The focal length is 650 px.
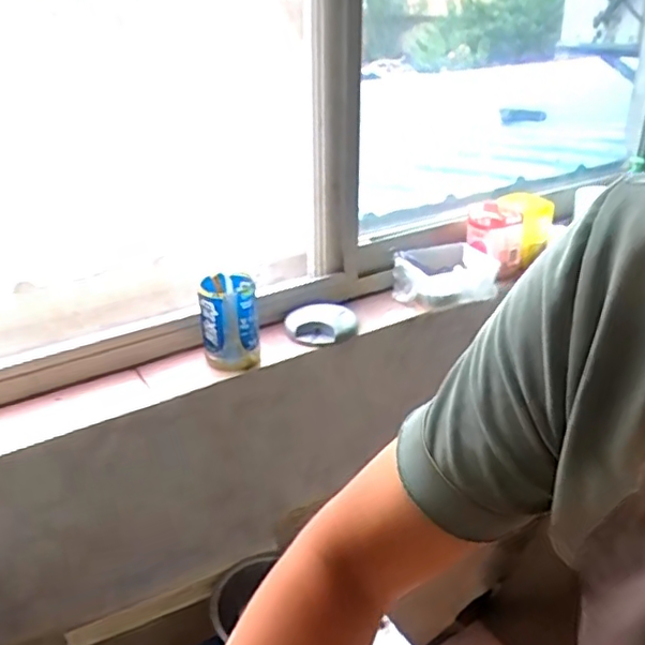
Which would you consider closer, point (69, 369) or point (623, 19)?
point (69, 369)

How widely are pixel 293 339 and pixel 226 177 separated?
0.269 m

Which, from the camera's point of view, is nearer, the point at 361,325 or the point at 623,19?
the point at 361,325

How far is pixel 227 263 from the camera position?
121.3cm

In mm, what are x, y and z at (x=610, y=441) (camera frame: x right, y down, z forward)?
(123, 51, 280)

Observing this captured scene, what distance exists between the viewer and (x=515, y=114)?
2.662 meters

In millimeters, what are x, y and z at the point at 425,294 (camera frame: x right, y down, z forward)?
(176, -48, 1111)

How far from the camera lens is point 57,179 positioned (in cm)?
71.7

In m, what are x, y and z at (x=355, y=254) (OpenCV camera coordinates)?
(0.057, -0.119, 1.145)

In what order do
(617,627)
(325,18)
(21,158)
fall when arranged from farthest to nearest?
(325,18)
(21,158)
(617,627)

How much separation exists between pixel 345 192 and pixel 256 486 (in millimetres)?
498

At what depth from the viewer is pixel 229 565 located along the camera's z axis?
105.4 cm

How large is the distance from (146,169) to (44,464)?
400mm

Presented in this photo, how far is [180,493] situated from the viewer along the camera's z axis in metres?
0.979

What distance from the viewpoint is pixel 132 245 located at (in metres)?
0.988

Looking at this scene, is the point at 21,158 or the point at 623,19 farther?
the point at 623,19

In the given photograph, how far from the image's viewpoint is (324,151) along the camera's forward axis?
0.995 metres

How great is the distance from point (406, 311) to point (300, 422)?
265 millimetres

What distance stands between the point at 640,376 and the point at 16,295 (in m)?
0.946

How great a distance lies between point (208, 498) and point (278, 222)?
20.38 inches

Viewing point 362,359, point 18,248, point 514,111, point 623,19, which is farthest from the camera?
point 514,111

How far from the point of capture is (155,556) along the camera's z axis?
991 millimetres

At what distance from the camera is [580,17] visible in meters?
1.932
